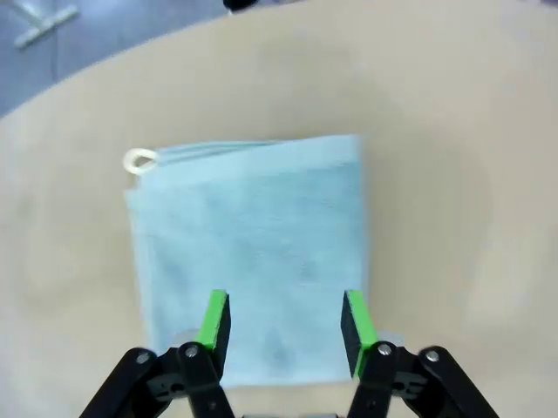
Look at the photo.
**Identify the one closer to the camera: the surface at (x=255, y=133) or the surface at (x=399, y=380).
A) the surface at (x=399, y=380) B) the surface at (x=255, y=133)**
A

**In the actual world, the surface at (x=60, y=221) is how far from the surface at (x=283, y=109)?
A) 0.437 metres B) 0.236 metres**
B

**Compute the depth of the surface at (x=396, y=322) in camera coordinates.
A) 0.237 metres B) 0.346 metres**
A

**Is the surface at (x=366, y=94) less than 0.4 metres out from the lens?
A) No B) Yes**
B

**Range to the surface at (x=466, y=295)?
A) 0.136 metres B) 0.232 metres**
B

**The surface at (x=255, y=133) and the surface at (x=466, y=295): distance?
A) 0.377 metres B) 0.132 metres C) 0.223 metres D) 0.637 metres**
C

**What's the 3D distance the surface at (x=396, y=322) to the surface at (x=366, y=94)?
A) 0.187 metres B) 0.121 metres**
A

